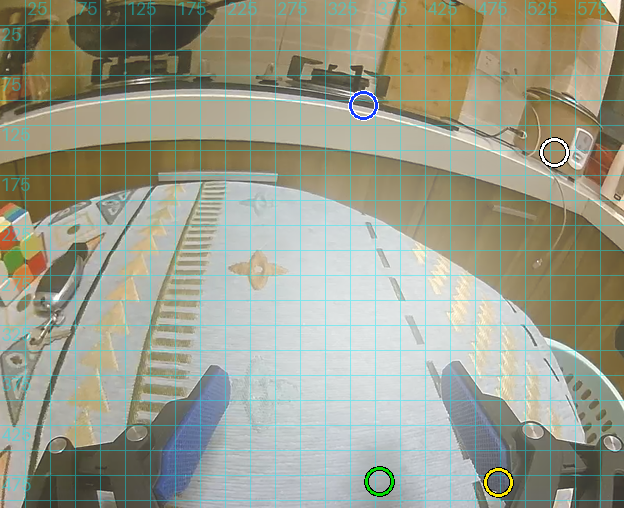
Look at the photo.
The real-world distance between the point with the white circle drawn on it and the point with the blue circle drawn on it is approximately 26 inches.
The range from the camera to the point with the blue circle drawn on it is 16 inches.
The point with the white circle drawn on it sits 26 inches from the camera.
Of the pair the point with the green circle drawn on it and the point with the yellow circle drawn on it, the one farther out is the point with the green circle drawn on it.
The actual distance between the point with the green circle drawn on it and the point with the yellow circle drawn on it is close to 3 inches.
